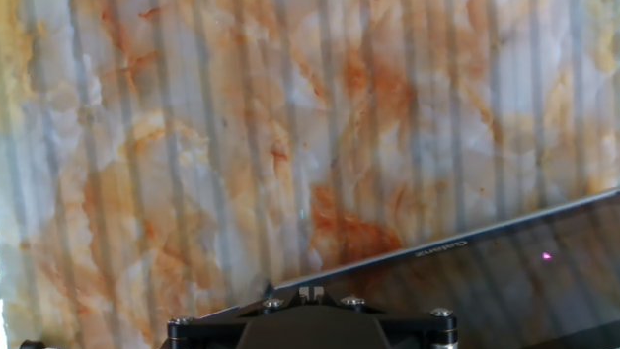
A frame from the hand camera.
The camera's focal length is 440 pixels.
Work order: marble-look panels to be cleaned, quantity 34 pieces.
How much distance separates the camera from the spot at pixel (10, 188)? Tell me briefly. I'd estimate 44.6 centimeters.
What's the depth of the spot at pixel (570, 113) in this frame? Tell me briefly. The spot at pixel (570, 113) sits about 43.0 centimeters away.
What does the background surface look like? It is a glossy, marble-like surface in white, grey and orange-brown.
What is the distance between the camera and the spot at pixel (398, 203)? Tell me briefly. Roughly 44.1 centimeters.
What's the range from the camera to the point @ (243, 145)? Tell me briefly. It's about 43.8 centimeters away.
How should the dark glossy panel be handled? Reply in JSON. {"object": "dark glossy panel", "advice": "touch it gently and avoid scratching or pressing hard on its shiny surface"}
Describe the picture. A black gripper is seen at the bottom edge, in front of a dark glossy panel with a light edge, on a white and orange marbled surface crossed by faint dark stripes.
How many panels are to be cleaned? The work order lists 34 pieces to be cleaned.
